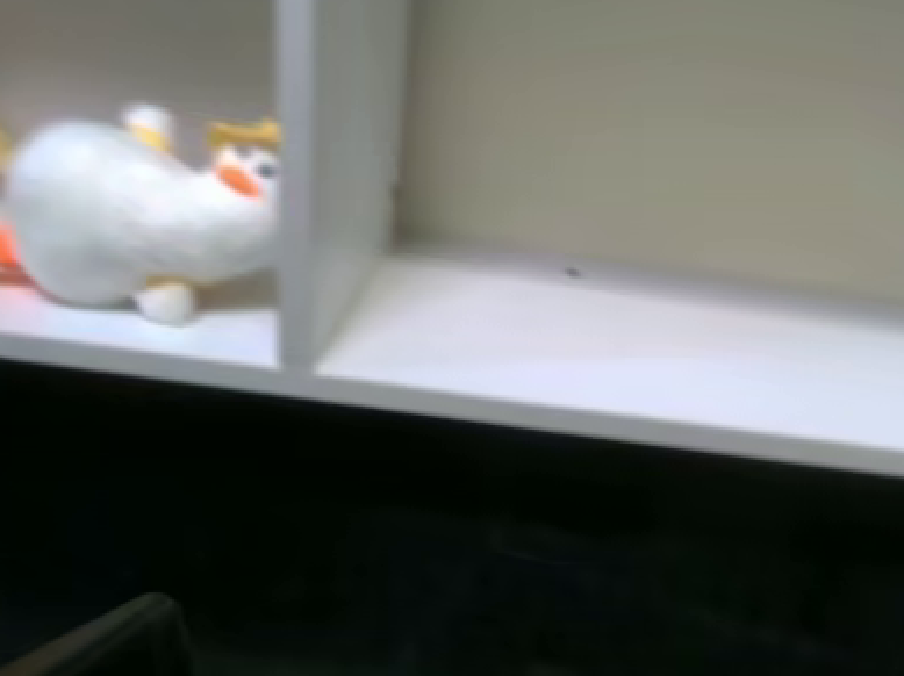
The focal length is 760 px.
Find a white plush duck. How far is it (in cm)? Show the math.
Location: (140, 231)
Edge pixels: (65, 301), (90, 124)
Span in the image = √((90 - 65)² + (301 - 124)²) = 179 px
Actual span ≈ 7.4 cm
Distance from the camera = focal length × actual span / span in the image = 760 × 7.4 / 179 = 31.4 cm
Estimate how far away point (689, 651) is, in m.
0.32
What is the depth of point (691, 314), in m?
0.43
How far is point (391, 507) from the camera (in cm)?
38.3
